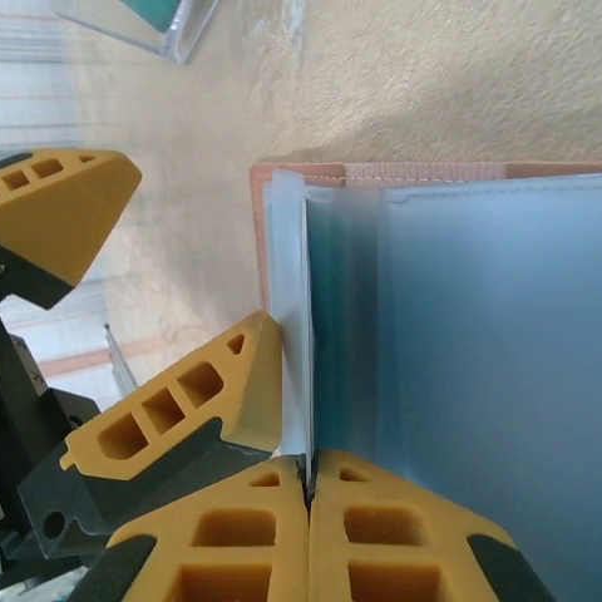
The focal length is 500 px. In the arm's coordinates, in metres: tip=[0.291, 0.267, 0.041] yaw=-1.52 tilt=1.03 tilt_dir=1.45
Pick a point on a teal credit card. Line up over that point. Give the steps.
Teal credit card: at (159, 19)
Where the gripper would land: (419, 434)
Gap right in the picture ≈ -0.136 m
Gap up in the picture ≈ 0.103 m
Picture right, in the arm's axes = (cos(yaw), sin(yaw)) = (cos(-1.52), sin(-1.52)) = (0.051, -0.999)
Picture up, in the arm's axes = (-sin(yaw), cos(yaw)) = (0.999, 0.051)
Move = gap right * picture right + gap up * picture up = -0.136 * (0.051, -0.999) + 0.103 * (0.999, 0.051) = (0.096, 0.141) m
New position = tip + move = (0.291, 0.267) + (0.096, 0.141) = (0.387, 0.408) m
Distance to move = sqrt(0.096^2 + 0.141^2) = 0.171 m
Lined up before moving (within 0.02 m)? 0.171 >= 0.02, so no
